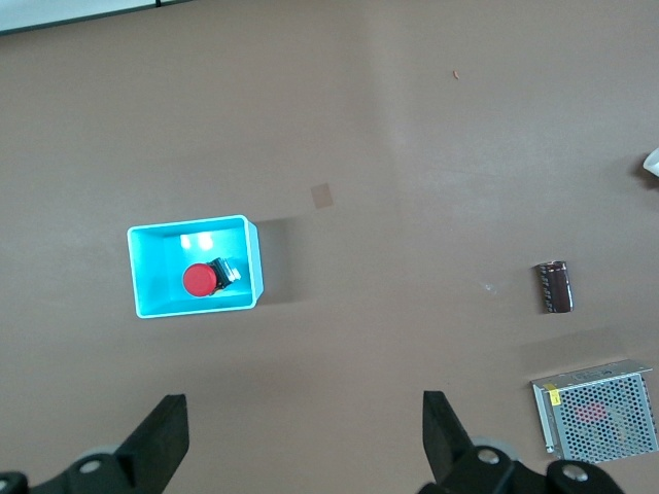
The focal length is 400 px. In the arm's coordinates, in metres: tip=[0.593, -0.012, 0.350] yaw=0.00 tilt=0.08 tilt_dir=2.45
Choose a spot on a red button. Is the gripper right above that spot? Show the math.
Red button: at (200, 278)
Where the gripper would land: (343, 289)
Offset right in the image ≈ -0.159 m
Offset up in the image ≈ 0.025 m
Image right, in the arm's axes = (cos(yaw), sin(yaw)) = (cos(0.00), sin(0.00)) = (1.000, 0.000)
Image up, in the arm's axes = (-sin(yaw), cos(yaw)) = (0.000, 1.000)
Move = offset right × image right + offset up × image up = -0.159 × (1.000, 0.000) + 0.025 × (0.000, 1.000) = (-0.159, 0.025) m
Target = tip + move = (0.593, -0.012) + (-0.159, 0.025) = (0.434, 0.013) m
Distance to move = √((-0.159)² + 0.025²) = 0.161 m
Lined up (within 0.02 m)? 0.161 ≥ 0.02, so no
